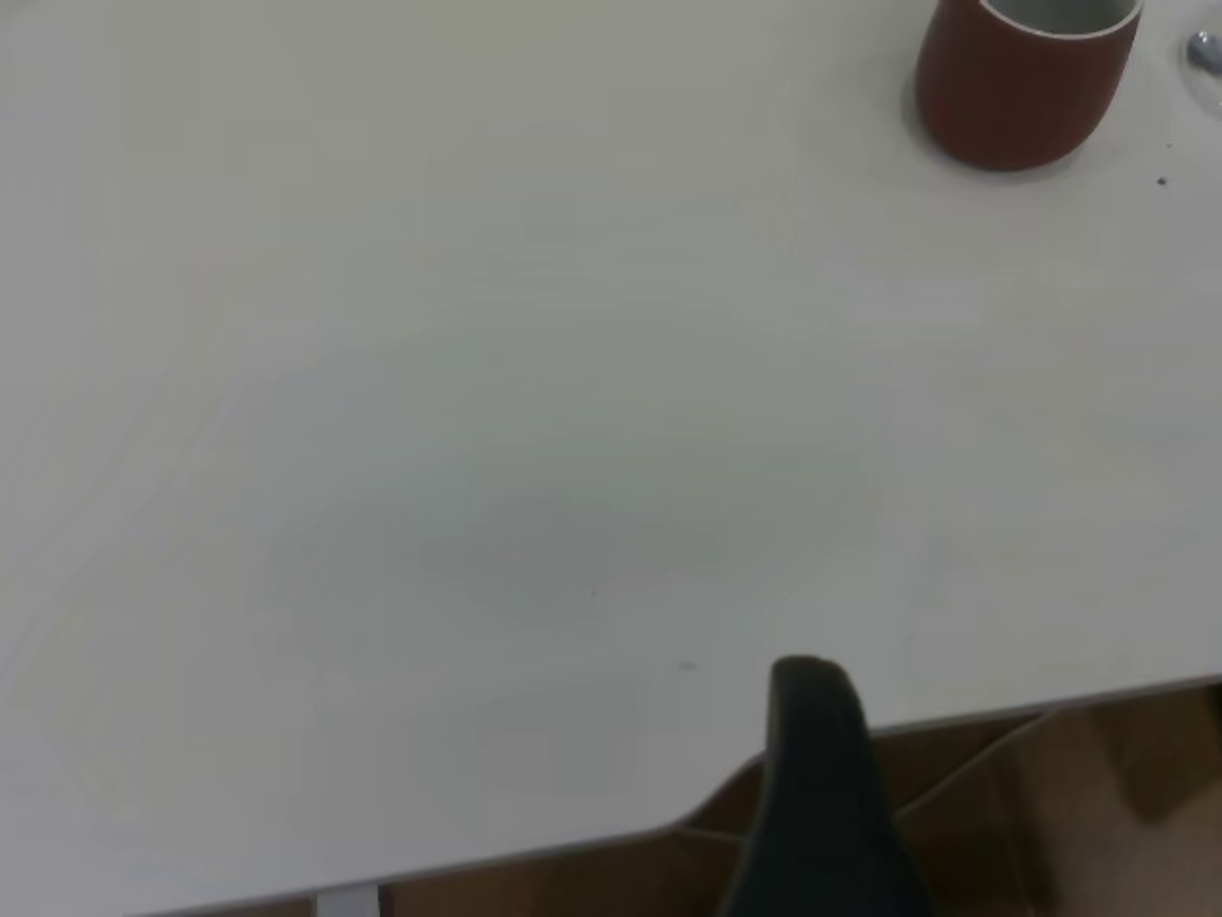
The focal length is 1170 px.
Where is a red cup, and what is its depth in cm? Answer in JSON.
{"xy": [1022, 86], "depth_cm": 51.5}
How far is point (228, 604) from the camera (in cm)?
47.0
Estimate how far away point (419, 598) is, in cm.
47.3
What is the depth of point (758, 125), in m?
0.581
